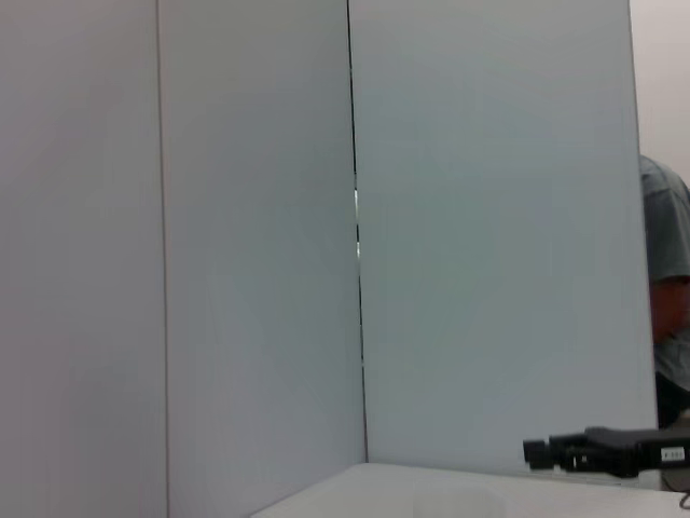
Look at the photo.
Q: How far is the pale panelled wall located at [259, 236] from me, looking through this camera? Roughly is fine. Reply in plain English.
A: It's roughly 79 cm from the lens.
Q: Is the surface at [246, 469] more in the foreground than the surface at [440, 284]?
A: Yes.
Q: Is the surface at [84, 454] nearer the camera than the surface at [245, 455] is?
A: Yes.
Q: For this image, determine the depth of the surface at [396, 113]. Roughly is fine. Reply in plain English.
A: Estimated at 98 cm.
